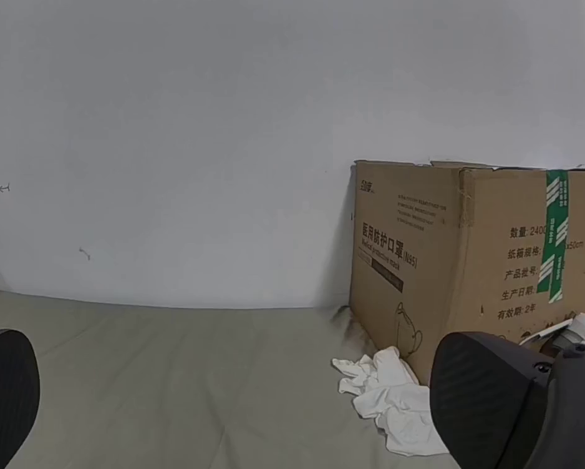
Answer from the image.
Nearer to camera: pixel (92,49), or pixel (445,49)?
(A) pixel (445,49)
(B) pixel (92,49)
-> (B)
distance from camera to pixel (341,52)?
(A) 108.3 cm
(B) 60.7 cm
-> (A)
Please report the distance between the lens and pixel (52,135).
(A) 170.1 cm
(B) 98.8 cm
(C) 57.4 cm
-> (B)
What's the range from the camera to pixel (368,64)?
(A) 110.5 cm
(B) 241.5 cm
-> (A)
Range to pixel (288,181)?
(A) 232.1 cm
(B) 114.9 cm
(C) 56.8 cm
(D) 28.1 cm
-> (B)
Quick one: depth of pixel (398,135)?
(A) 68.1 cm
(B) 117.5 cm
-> (B)
